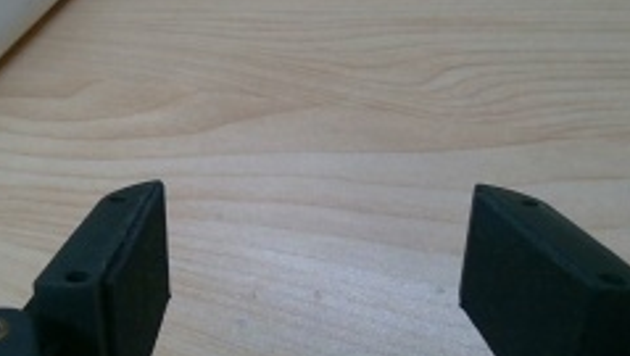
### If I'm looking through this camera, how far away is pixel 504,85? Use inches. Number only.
7.6

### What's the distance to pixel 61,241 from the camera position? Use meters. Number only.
0.193

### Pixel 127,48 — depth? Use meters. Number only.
0.262

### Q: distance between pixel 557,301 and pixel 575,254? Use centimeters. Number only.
0.7

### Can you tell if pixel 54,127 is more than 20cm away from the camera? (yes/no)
yes

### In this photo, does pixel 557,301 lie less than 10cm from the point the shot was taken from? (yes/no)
yes

